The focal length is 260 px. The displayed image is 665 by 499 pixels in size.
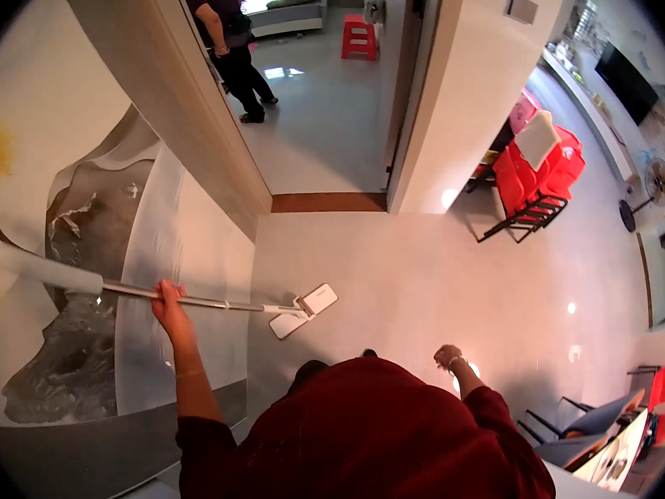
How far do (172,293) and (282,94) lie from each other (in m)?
2.274

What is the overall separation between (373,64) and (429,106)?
1.756 metres

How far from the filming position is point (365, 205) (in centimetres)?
164.3

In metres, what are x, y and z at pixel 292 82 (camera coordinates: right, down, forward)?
(-0.383, -1.634, 2.111)

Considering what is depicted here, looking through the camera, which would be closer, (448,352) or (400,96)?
(448,352)

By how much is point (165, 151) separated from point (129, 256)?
34.9 centimetres

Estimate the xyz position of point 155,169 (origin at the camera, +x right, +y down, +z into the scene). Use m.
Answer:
(-0.528, -0.241, 0.607)

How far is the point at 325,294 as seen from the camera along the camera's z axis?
1.448 m

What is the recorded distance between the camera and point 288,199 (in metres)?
1.674

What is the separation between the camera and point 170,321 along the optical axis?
0.360 metres

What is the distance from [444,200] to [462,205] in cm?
21.0

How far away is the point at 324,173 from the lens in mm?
1701

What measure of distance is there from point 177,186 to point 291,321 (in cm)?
95.0

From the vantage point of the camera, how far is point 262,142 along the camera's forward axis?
1901 millimetres

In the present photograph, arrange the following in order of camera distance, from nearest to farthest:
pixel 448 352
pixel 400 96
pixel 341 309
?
pixel 448 352
pixel 400 96
pixel 341 309

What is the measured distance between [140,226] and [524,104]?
5.784 ft

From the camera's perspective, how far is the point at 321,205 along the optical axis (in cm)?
165.3

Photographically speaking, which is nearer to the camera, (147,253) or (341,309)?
(147,253)

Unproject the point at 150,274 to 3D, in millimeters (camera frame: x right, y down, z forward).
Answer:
(-527, 69, 605)

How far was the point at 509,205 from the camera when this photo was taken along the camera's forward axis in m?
1.139

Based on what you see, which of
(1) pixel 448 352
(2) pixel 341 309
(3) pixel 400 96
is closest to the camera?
(1) pixel 448 352

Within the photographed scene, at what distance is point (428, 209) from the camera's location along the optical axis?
5.220 feet
